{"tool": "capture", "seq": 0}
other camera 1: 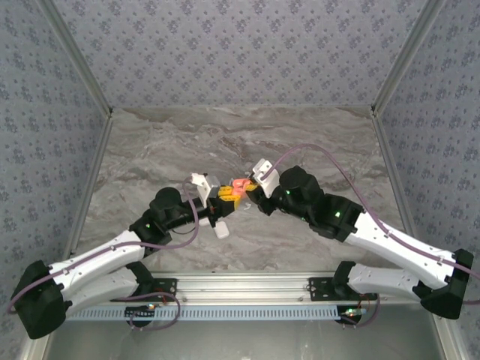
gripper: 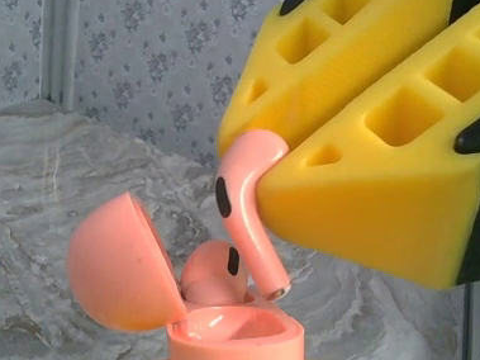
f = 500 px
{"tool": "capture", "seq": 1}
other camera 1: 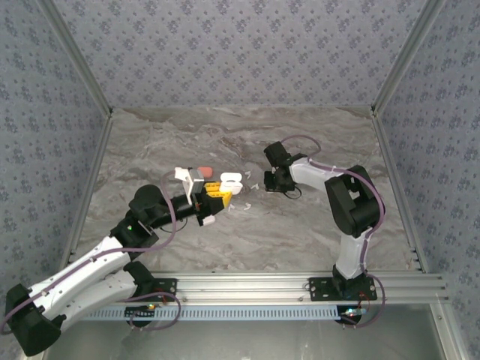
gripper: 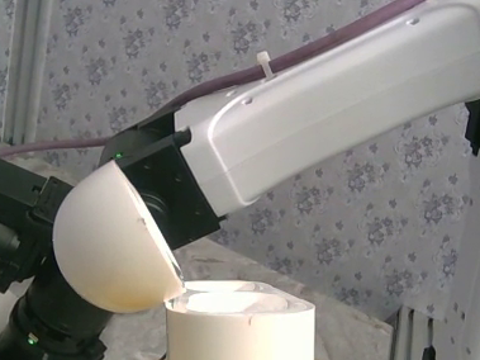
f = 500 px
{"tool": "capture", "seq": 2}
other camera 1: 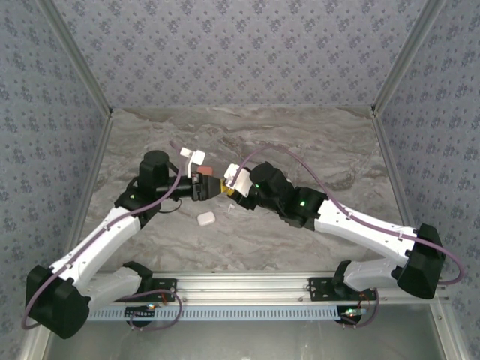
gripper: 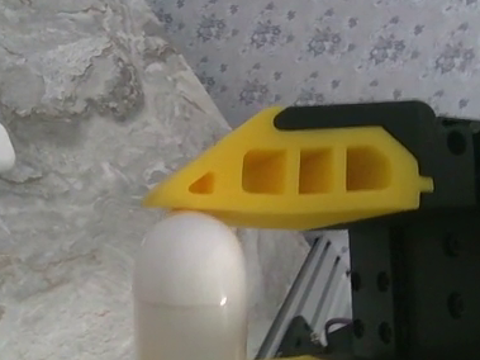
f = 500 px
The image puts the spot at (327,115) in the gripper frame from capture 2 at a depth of 11.8 centimetres.
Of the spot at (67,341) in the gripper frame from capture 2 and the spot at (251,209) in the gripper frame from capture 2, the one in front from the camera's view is the spot at (251,209) in the gripper frame from capture 2.
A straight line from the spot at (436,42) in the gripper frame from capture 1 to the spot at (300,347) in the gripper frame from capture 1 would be 23.5 centimetres long.
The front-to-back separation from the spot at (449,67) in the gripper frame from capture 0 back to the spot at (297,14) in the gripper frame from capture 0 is 2.5 centimetres.
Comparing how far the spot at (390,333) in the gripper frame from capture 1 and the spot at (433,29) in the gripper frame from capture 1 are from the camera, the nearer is the spot at (433,29) in the gripper frame from capture 1.
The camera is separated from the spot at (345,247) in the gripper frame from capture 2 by 81.2 centimetres.
